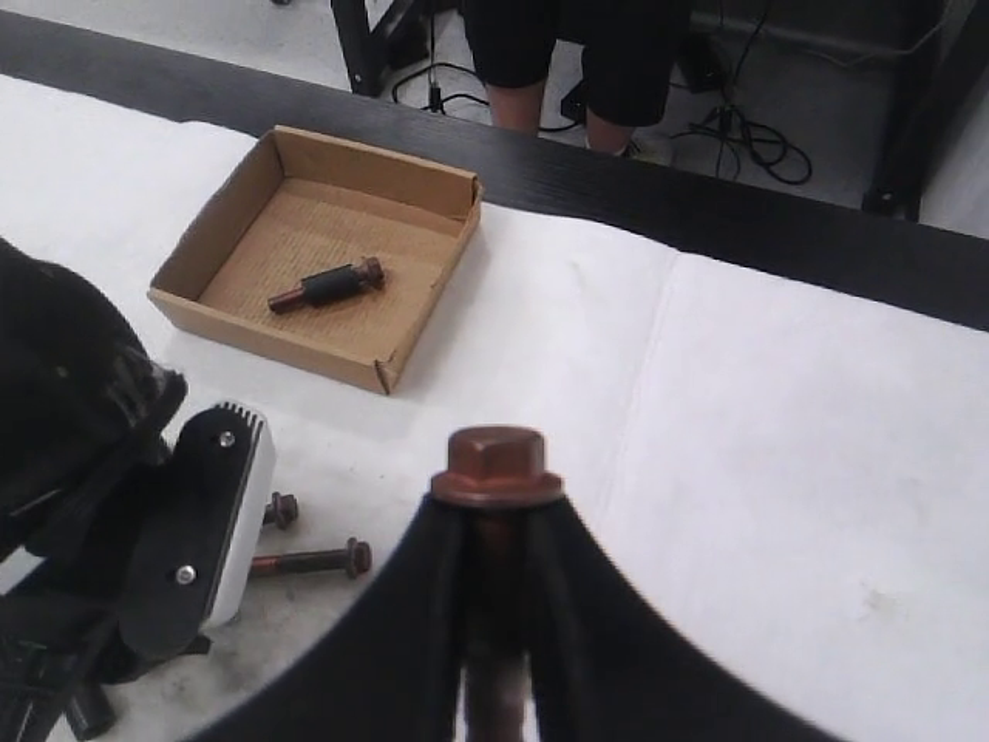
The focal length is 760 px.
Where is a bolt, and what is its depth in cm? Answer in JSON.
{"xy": [495, 461], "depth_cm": 11.0}
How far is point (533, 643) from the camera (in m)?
0.104
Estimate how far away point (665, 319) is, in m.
0.478
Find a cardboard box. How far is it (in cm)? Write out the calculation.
Position in the image: (373, 169)
Opposite edges: (201, 211), (444, 289)
Apparent size = √((444 − 201)² + (289 − 211)²) = 255 px
Physical size ≈ 16.5 cm
Depth = focal length × physical size / apparent size = 760 × 16.5 / 255 = 49.2 cm
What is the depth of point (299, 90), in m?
0.611
